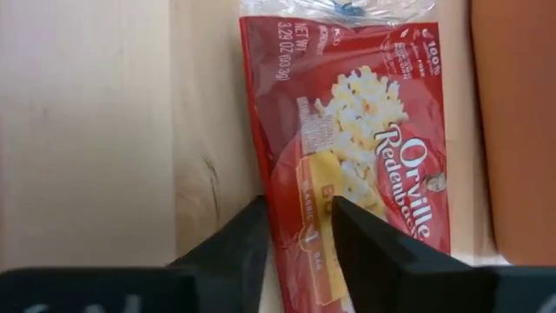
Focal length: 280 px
Depth reading at point (480, 118)?
Around 19.6cm.
Point (402, 140) — depth?
Around 11.6cm.
Estimate the camera's range to point (53, 300).
Around 3.5cm.
If I'm looking through this camera, how far away is the bag at (365, 138)?
Around 10.9cm.
Find the distance between point (277, 225) and the camera.
Around 9.6cm.
Any idea how far the bag at (365, 138) is from point (402, 140)?
Around 1.9cm.
I need the actual distance from point (400, 42) to point (480, 118), not the on-screen one.
Around 12.4cm.
Please tell me the depth of point (542, 163) as seen from the camera.
Around 16.9cm.
